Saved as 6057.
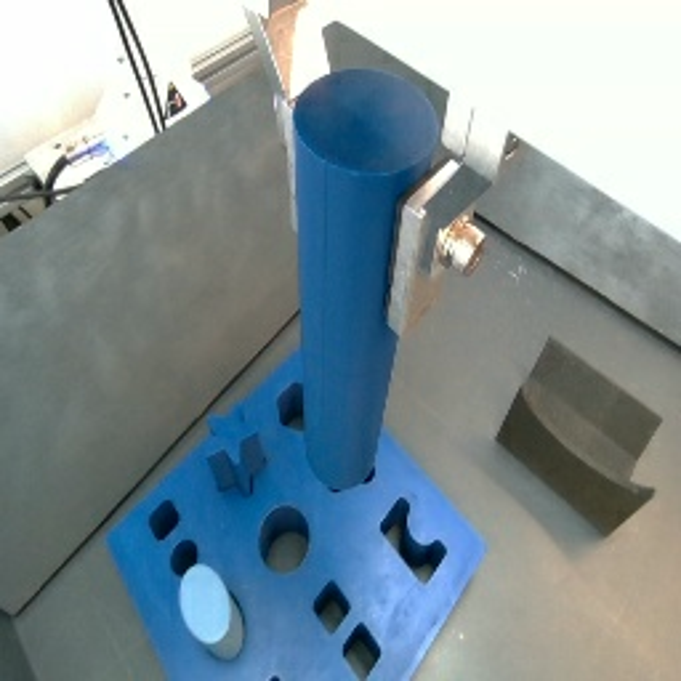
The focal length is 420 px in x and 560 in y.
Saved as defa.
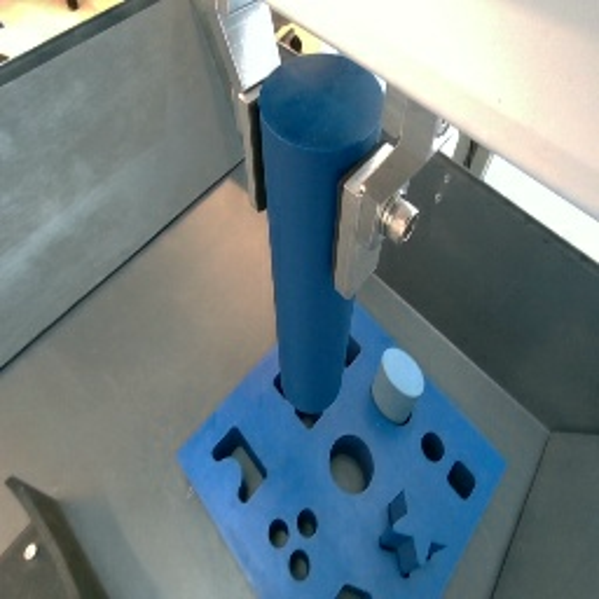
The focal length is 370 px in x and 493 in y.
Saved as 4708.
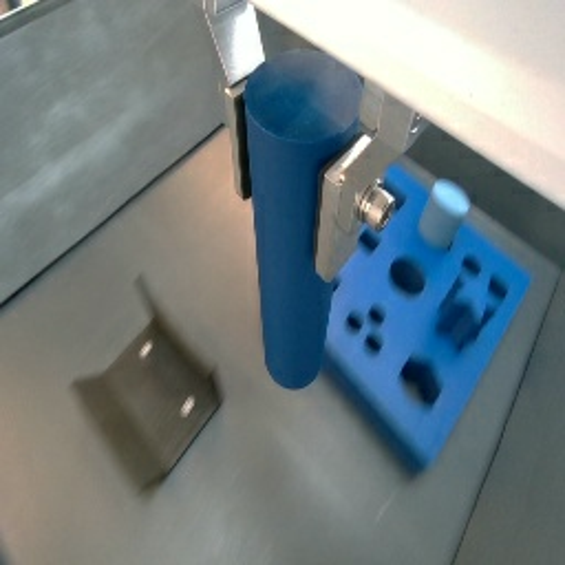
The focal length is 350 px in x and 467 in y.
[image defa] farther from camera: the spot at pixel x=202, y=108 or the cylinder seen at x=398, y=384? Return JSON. {"result": "spot at pixel x=202, y=108"}
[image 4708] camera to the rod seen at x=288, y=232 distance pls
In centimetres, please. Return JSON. {"result_cm": 13.4}
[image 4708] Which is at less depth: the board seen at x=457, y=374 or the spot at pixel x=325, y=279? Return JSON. {"result": "spot at pixel x=325, y=279"}
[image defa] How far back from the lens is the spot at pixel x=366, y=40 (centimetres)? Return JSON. {"result_cm": 8.1}
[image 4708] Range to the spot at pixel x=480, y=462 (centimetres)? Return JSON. {"result_cm": 37.0}
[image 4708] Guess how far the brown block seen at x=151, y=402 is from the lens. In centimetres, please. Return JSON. {"result_cm": 38.5}
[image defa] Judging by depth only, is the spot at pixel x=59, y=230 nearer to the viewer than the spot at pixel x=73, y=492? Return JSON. {"result": false}
